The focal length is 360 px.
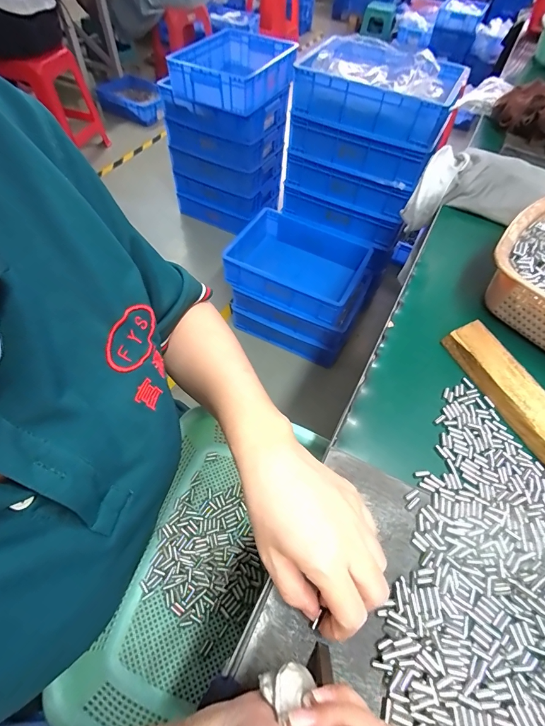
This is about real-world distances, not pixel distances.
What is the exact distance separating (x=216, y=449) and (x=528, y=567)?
32.9cm

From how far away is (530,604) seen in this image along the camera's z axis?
258 millimetres

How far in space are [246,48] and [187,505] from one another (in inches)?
62.89

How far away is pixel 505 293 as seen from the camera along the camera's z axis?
15.16 inches

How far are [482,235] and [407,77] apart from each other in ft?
2.31

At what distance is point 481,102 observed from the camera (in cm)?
74.4

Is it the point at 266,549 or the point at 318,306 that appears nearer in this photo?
the point at 266,549

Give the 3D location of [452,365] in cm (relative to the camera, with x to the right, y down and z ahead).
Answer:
(19.3, 0.2, 38.2)

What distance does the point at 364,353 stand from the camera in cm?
124.5

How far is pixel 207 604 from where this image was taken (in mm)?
378

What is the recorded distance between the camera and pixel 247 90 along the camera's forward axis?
109.3 cm

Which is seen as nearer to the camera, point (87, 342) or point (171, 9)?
point (87, 342)

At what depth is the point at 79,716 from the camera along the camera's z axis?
0.28m

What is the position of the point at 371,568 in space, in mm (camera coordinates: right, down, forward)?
(62, 130, 225)

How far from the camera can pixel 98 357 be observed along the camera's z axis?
0.21 meters

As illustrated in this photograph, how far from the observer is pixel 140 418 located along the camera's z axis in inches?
9.01

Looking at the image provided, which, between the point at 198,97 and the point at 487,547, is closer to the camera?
the point at 487,547

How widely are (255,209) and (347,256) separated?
53.0cm

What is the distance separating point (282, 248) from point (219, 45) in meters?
0.78

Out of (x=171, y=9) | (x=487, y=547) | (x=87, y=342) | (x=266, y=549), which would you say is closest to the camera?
(x=87, y=342)

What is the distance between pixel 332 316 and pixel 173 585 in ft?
2.70

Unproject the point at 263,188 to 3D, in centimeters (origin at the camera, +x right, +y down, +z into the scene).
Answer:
(-3.8, -73.3, 150.1)

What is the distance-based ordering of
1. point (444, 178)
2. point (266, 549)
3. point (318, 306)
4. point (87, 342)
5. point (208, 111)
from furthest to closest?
point (208, 111), point (318, 306), point (444, 178), point (266, 549), point (87, 342)
